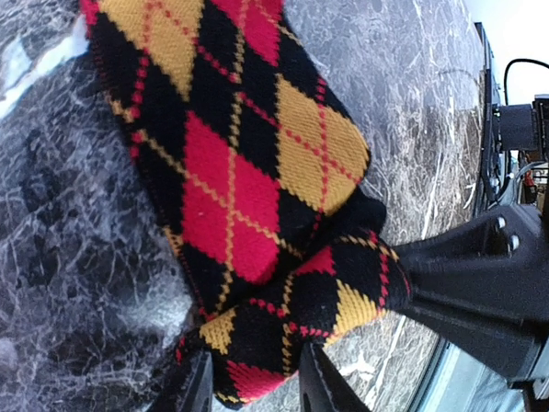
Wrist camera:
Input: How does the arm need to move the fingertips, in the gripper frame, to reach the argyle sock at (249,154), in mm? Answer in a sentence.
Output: Head 2 mm left, 57 mm up and 34 mm forward.
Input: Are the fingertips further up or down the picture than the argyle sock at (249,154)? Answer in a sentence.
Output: In the picture, the fingertips appear further down.
